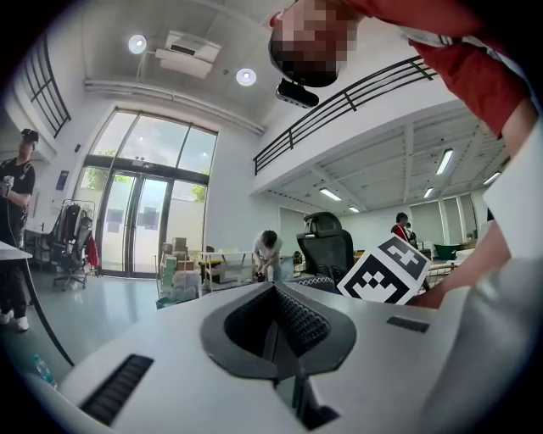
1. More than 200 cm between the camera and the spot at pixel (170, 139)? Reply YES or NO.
YES.
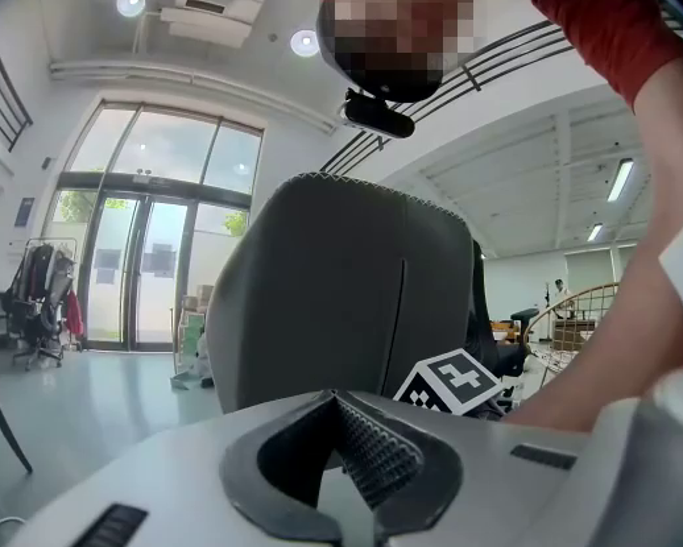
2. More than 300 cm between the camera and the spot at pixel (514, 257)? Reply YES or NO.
YES.
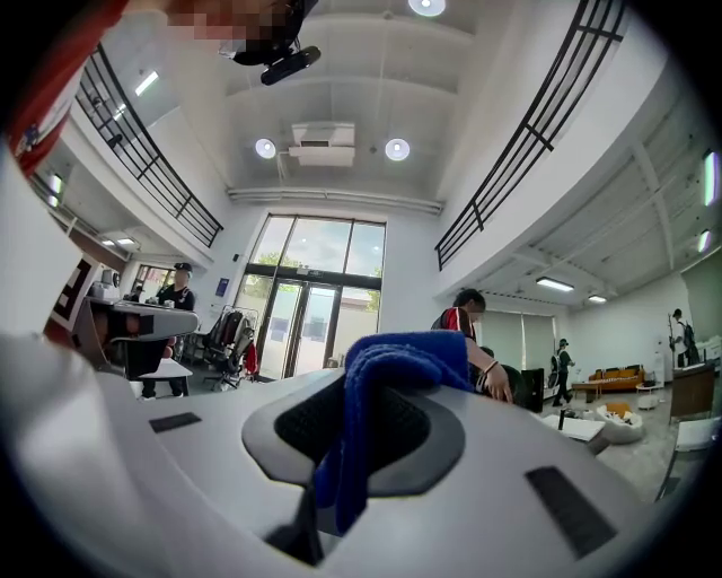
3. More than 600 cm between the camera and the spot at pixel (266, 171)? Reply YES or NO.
NO.
